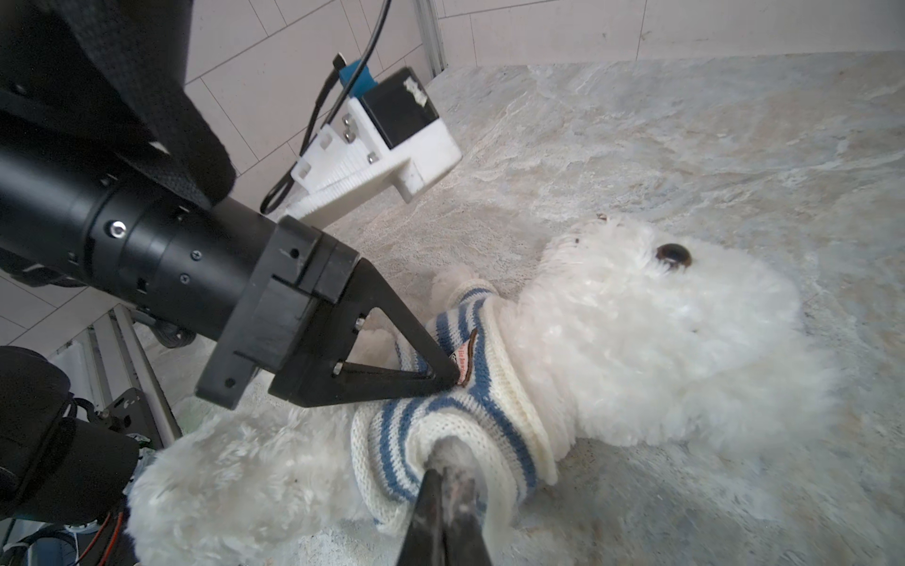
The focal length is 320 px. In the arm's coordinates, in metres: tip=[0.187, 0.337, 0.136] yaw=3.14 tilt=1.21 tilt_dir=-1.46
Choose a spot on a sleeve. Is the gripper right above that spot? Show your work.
Sleeve: at (464, 430)
Going straight down, the gripper lands at: (497, 544)
Offset right in the image ≈ 0.005 m (measured parallel to the ground, though from here the point appears left of the landing spot)
Offset up in the image ≈ 0.025 m
Image right, in the arm's axes = (cos(yaw), sin(yaw)) = (cos(3.14), sin(3.14)) = (-1.000, 0.002)
Image up, in the arm's axes = (-sin(yaw), cos(yaw)) = (-0.002, -1.000)
Move = offset right × image right + offset up × image up = 0.005 × (-1.000, 0.002) + 0.025 × (-0.002, -1.000) = (-0.005, -0.025) m
Goal = tip + move = (0.187, 0.337) + (-0.005, -0.025) = (0.182, 0.312) m
Length of the move = √((-0.005)² + (-0.025)²) = 0.025 m
Lined up (within 0.02 m)? 0.025 ≥ 0.02, so no
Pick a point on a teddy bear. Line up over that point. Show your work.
Teddy bear: at (637, 353)
Going straight down, the gripper lands at: (497, 544)
Offset right in the image ≈ 0.084 m
Offset up in the image ≈ 0.054 m
Image right, in the arm's axes = (cos(yaw), sin(yaw)) = (cos(3.14), sin(3.14)) = (-1.000, 0.002)
Image up, in the arm's axes = (-sin(yaw), cos(yaw)) = (-0.002, -1.000)
Move = offset right × image right + offset up × image up = 0.084 × (-1.000, 0.002) + 0.054 × (-0.002, -1.000) = (-0.084, -0.054) m
Goal = tip + move = (0.187, 0.337) + (-0.084, -0.054) = (0.103, 0.283) m
Length of the move = √((-0.084)² + (-0.054)²) = 0.100 m
Lined up to begin with (within 0.02 m)? 0.100 ≥ 0.02, so no
